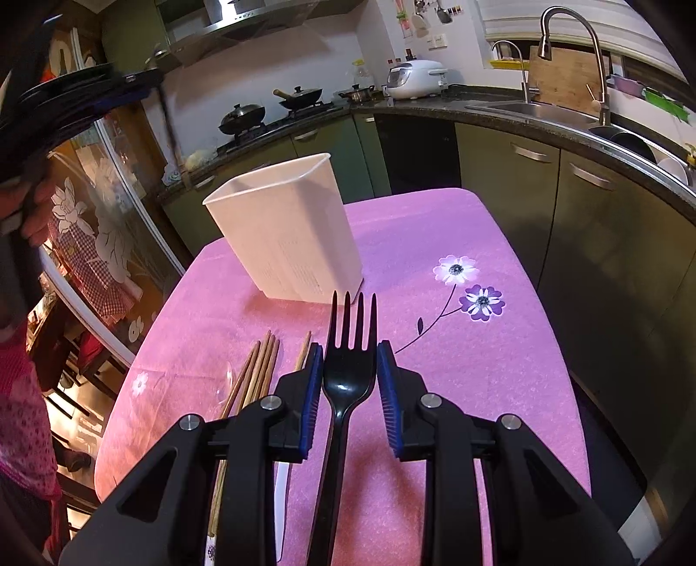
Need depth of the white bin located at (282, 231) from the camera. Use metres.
0.246
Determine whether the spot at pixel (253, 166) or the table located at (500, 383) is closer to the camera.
table located at (500, 383)
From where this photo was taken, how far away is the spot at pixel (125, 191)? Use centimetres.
94.6
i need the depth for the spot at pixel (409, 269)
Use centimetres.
32.2
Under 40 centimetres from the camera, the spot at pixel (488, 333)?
yes
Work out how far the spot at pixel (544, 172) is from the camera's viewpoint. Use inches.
19.6
